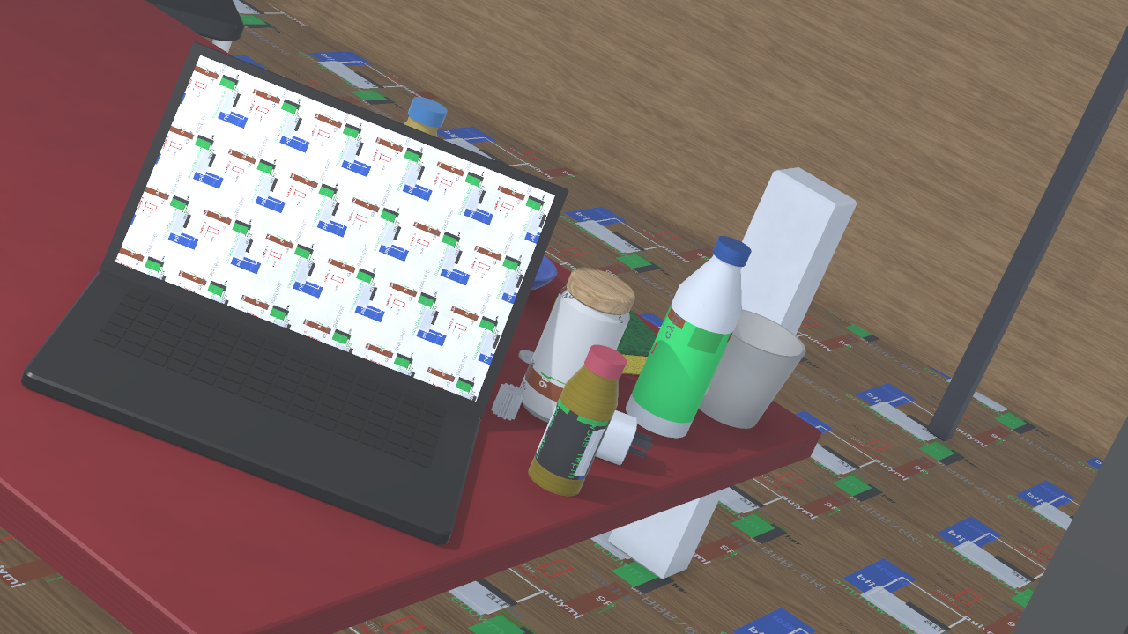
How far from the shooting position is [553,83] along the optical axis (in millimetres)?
5050

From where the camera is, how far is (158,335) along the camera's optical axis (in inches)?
68.48

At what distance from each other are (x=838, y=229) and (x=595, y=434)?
1.57 m

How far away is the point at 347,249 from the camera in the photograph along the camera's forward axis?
1.83 meters

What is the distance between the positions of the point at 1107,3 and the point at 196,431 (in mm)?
3246

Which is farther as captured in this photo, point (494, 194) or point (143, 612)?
point (494, 194)

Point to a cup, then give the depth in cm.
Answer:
(751, 371), 201.0 cm

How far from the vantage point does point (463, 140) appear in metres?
4.97

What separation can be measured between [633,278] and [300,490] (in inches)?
117.79

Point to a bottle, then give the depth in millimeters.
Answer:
(691, 342), 1932 millimeters

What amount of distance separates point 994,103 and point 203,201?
10.052ft

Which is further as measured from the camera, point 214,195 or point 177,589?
point 214,195

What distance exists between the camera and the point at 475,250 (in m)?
1.84

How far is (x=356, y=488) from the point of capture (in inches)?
64.62

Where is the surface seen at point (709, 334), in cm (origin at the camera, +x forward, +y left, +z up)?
(192.9, -12.2, -1.4)

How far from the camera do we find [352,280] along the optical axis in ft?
6.00

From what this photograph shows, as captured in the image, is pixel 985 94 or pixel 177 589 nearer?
pixel 177 589

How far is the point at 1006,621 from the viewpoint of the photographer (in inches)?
149.51

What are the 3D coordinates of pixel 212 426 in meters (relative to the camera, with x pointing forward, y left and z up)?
(1.643, 0.250, -0.078)
